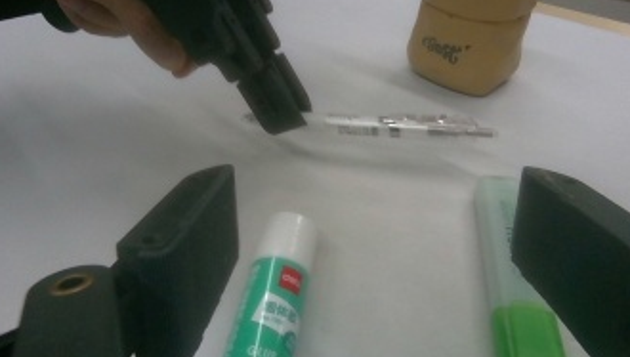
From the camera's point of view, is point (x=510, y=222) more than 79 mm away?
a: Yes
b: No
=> a: Yes
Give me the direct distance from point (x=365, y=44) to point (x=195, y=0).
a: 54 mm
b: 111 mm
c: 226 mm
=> c: 226 mm
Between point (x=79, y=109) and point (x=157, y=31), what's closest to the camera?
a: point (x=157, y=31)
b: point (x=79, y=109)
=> a: point (x=157, y=31)
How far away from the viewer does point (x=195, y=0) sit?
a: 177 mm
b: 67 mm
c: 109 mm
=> a: 177 mm
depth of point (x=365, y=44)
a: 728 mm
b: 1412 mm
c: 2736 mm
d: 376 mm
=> d: 376 mm
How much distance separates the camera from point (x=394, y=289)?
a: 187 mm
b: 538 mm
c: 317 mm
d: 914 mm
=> a: 187 mm
